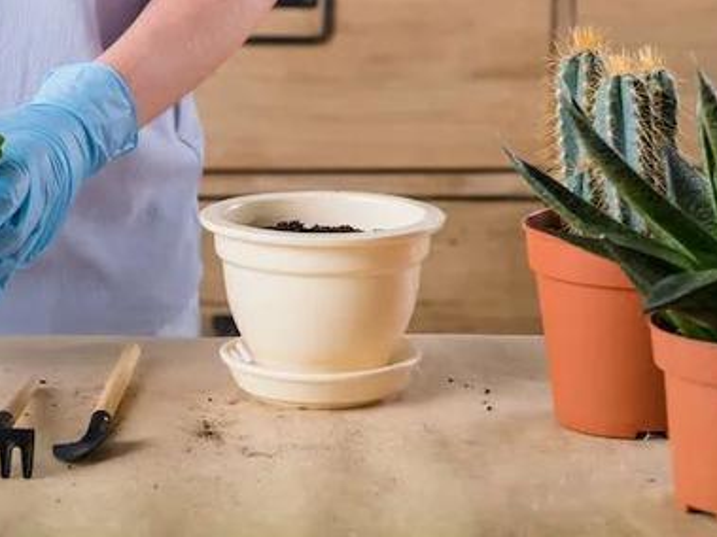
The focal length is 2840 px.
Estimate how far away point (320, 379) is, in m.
1.728
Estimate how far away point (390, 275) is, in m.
1.731
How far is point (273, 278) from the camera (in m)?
1.728
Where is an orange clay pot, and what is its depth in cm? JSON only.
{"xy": [593, 339], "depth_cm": 167.4}
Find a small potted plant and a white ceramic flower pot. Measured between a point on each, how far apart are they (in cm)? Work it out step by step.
Small potted plant: at (585, 275), depth ≈ 166.0 cm
White ceramic flower pot: at (322, 275), depth ≈ 171.5 cm
Offset in the image plane ≈ 15.1 cm
Depth offset = 171.5 - 166.0 = 5.5 cm
Total distance = √(offset in the image plane² + depth offset²) = √(15.1² + 5.5²) = 16.1 cm
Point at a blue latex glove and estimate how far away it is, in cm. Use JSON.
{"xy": [36, 178], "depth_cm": 182.6}
